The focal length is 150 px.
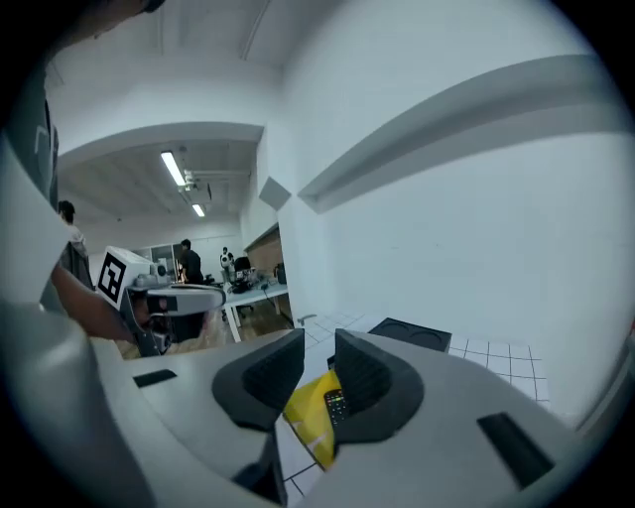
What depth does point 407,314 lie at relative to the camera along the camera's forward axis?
0.609 meters

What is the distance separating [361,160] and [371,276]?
1.946ft

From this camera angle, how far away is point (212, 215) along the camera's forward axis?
17.830 feet

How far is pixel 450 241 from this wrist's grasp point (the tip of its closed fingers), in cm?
57.9

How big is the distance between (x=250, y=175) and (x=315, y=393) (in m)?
3.522

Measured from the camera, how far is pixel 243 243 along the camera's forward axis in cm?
565.5

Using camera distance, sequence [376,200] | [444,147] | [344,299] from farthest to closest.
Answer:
[344,299] → [376,200] → [444,147]

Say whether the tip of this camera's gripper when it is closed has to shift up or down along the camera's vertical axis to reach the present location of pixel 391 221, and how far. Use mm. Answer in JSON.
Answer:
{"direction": "up", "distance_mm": 197}

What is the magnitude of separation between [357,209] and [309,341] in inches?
26.62

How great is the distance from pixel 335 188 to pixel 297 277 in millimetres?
706

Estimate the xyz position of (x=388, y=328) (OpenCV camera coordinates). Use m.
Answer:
(0.205, 0.222, 0.394)

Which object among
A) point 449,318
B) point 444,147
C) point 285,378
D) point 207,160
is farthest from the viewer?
point 207,160

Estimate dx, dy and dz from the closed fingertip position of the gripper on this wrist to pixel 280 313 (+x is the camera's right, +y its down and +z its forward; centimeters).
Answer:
(-78.7, 116.0, 279.6)

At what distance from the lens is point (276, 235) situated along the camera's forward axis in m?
2.185

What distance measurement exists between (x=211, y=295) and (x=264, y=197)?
1257 millimetres

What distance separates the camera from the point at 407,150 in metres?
0.489

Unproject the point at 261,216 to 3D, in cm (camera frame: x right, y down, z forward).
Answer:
(-92.4, -59.4, 228.1)

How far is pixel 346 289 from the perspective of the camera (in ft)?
3.148

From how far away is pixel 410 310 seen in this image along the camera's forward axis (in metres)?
0.596

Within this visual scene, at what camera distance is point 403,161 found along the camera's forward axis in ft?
1.696

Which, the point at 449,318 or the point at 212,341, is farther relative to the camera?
the point at 212,341

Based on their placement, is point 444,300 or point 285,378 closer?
point 285,378

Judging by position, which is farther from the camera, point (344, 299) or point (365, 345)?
point (344, 299)

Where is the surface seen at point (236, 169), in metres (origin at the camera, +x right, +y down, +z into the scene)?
(-1.859, -1.912, 2.875)

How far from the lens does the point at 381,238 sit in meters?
0.685

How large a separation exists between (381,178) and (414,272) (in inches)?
17.60

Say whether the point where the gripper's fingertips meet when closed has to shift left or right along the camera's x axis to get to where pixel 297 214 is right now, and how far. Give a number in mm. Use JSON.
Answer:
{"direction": "left", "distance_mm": 148}
